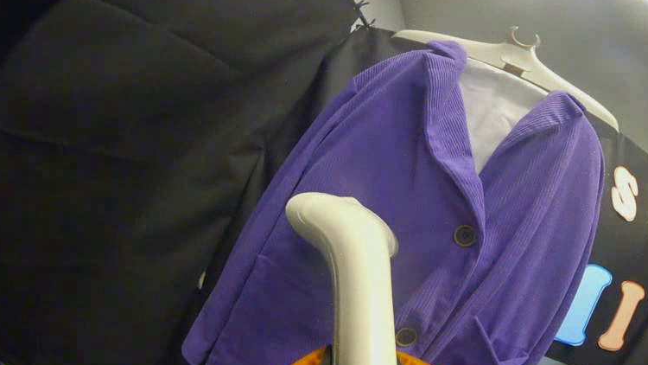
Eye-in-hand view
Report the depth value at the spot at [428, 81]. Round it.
about 26 cm

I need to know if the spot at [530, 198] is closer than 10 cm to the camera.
no

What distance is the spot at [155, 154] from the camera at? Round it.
about 66 cm

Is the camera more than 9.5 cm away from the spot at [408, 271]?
yes

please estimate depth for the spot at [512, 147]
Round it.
about 23 cm

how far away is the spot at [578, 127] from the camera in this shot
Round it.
about 22 cm

